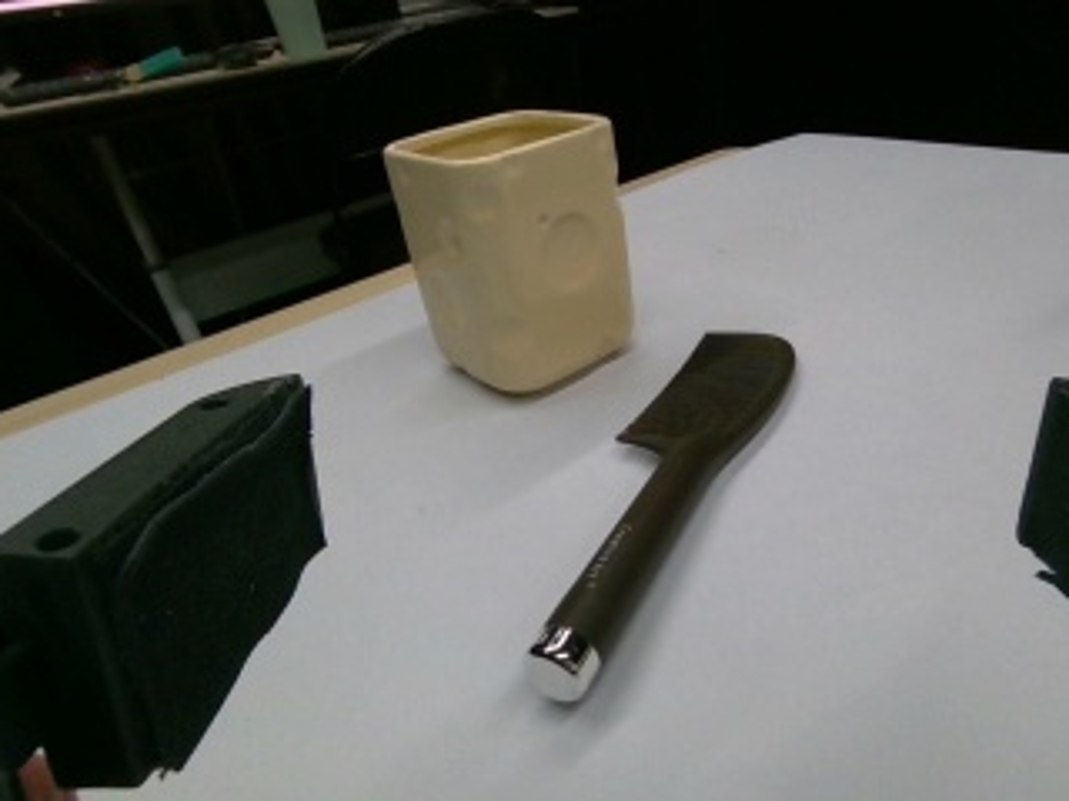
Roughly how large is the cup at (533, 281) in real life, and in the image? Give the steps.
Actual size ≈ 13.5 cm
Endpoints: (490, 119), (560, 383)
Size in the image = √((560 − 490)² + (383 − 119)²) = 273 px
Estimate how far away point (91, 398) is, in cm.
43.8
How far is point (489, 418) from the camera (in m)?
0.320
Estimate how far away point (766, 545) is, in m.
0.234
